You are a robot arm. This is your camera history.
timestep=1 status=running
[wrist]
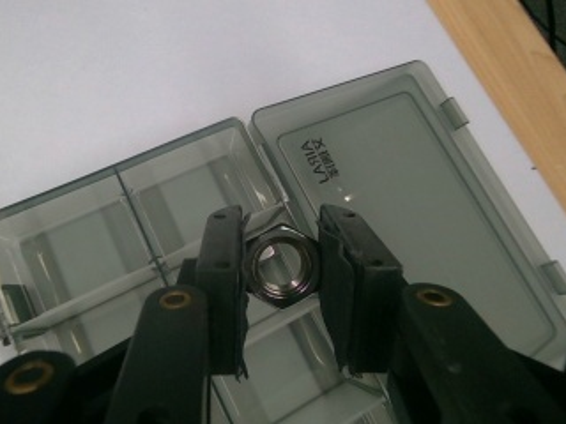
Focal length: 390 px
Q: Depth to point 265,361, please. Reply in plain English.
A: It's roughly 20.2 centimeters from the lens.
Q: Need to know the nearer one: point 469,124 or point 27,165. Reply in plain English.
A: It's point 27,165.
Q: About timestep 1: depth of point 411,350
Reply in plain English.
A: The depth is 6.5 centimeters.
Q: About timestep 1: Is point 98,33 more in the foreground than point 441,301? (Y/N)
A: N
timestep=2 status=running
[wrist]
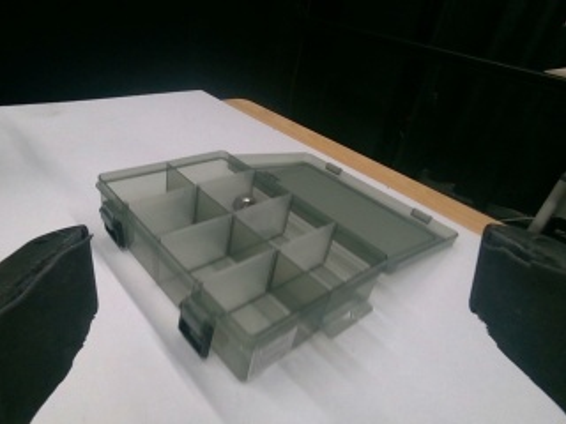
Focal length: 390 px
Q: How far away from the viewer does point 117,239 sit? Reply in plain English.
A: It's roughly 28.4 centimeters from the lens.
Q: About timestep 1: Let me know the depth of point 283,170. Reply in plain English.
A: Estimated at 20.7 centimeters.
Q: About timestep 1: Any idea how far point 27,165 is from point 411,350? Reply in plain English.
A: Roughly 21.3 centimeters.
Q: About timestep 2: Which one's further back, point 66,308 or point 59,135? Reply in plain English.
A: Probably point 59,135.
